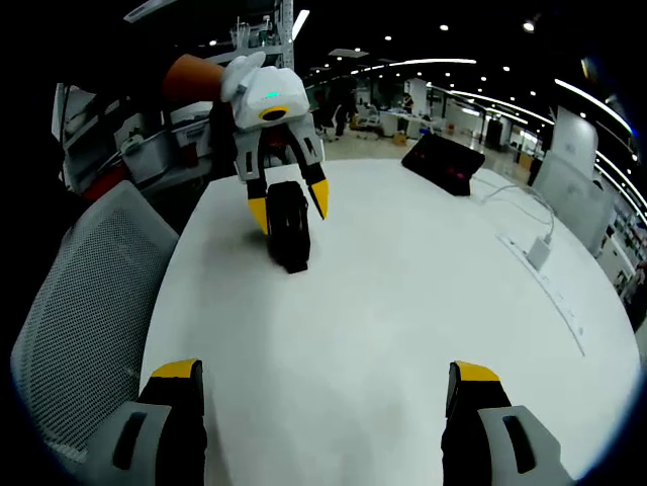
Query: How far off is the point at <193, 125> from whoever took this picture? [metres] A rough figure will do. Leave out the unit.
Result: 0.86
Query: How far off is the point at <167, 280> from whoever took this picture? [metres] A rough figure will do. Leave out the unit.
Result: 0.24
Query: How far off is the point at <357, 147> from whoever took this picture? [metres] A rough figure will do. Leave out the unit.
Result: 3.14
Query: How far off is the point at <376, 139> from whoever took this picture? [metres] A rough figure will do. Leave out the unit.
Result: 3.72
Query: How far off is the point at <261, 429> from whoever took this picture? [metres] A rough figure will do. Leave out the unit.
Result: 0.12
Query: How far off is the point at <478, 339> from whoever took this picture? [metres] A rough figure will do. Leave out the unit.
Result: 0.18
